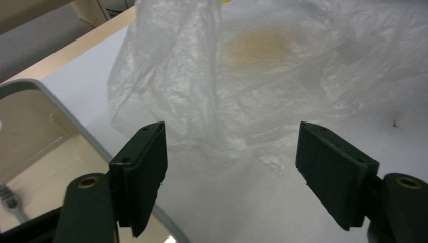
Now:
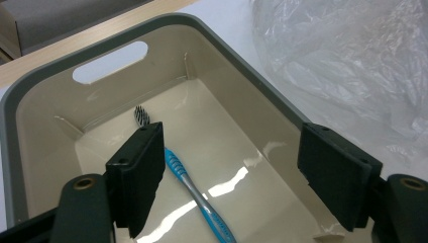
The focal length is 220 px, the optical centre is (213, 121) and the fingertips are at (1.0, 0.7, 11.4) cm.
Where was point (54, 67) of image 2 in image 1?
out of view
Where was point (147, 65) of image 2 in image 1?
[8, 136]
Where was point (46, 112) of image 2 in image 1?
out of view
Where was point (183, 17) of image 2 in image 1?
[26, 82]
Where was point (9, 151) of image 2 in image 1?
out of view
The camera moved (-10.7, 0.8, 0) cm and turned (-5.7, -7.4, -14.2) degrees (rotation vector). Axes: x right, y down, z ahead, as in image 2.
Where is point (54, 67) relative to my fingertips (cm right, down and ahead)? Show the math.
Match in image 1: out of view, so can't triangulate
Depth by eye ≈ 20.9 cm
Right of the camera ≈ -15.4 cm
Down from the camera ≈ -5.2 cm
From the fingertips = (right, down, depth) - fingertips = (-15.4, -5.2, 20.9) - (1.0, 0.7, 11.4) = (-16.4, -5.9, 9.5) cm
Between the fingers? no
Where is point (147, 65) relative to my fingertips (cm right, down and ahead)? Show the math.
Match in image 1: (8, 136)
Lens distortion: small
Without the rotation = (8, 136) rotated by (5.7, 7.4, 14.2) degrees = (59, 71)
Parallax in x = 59 - 147 = -88 px
Pixels from centre = 59 - 213 = -154 px
Depth = (focal length × move right - pixels from centre × move ahead) / parallax = (220 × (-10.7) - (-154) × 0) / (-88) = (-2354 - 0) / (-88) = -2354 / (-88) = 26.8 cm
Right of the camera = (x - centre x) × depth / focal length = (147 - 213) × 26.8 / 220 = -8.0 cm
Down from the camera = (y - centre y) × depth / focal length = (65 - 121) × 26.8 / 220 = -6.8 cm
From the fingertips = (right, down, depth) - fingertips = (-8.0, -6.8, 26.8) - (1.0, 0.7, 11.4) = (-9.0, -7.5, 15.4) cm
Between the fingers? no
